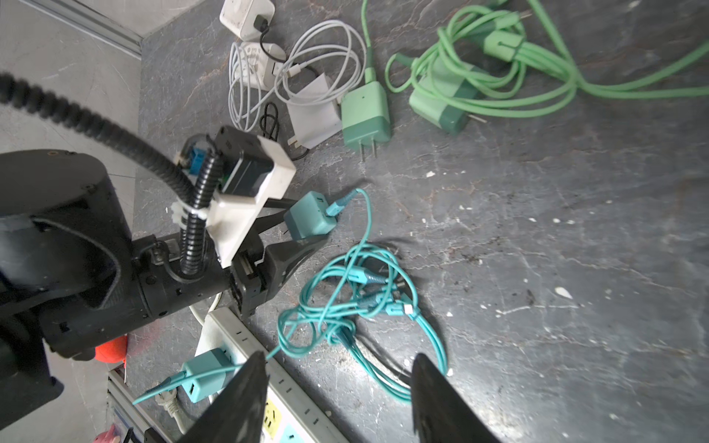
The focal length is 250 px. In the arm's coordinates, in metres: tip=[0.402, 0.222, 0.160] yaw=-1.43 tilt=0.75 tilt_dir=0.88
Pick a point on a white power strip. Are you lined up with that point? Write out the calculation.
White power strip: at (296, 422)
Where the gripper would land if it went straight down: (424, 291)
Offset right in the image ≈ -0.125 m
Offset up in the image ≈ -0.133 m
Image right, in the arm's axes = (cos(yaw), sin(yaw)) = (cos(-1.43), sin(-1.43)) = (0.140, -0.990)
Image up, in the arm's axes = (-sin(yaw), cos(yaw)) = (0.990, 0.140)
Move = offset right × image right + offset up × image up = -0.125 × (0.140, -0.990) + (-0.133) × (0.990, 0.140) = (-0.149, 0.105) m
New position = tip + move = (0.402, 0.222) + (-0.149, 0.105) = (0.253, 0.327) m
Length of the move = √((-0.149)² + 0.105²) = 0.182 m
Lined up (within 0.02 m)? 0.182 ≥ 0.02, so no
